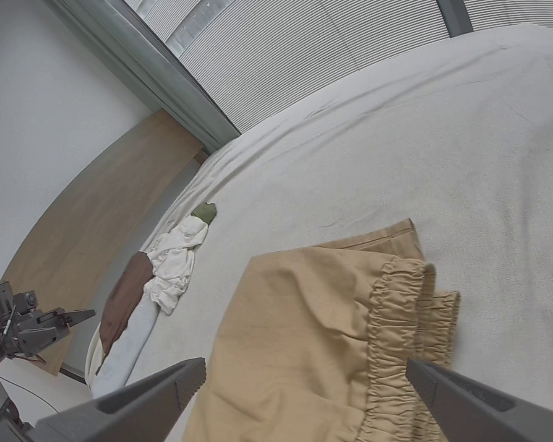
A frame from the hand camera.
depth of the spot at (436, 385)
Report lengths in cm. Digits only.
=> 5.1
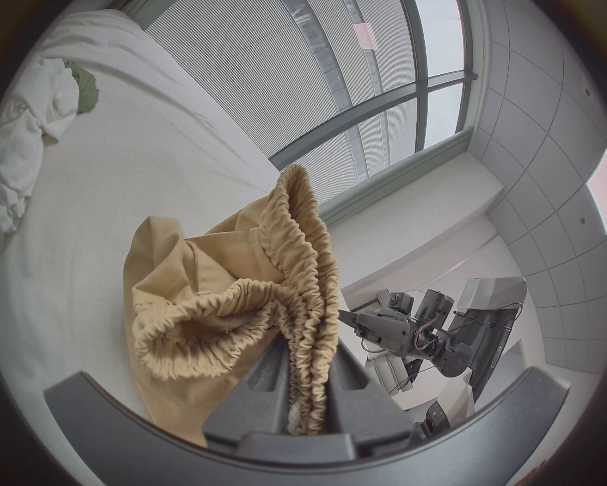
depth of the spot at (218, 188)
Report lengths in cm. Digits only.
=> 35.9
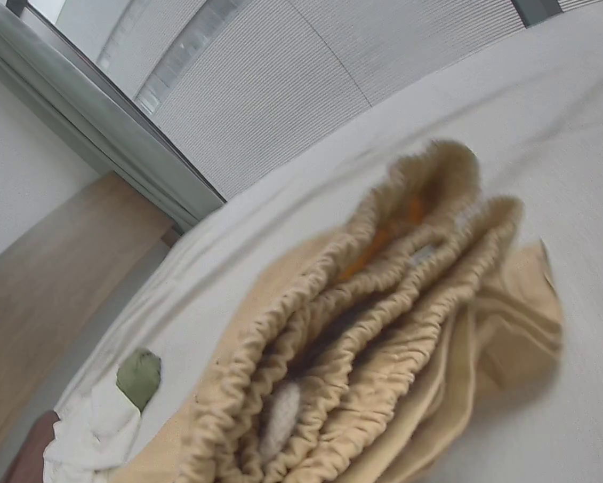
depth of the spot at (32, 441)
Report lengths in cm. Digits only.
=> 25.5
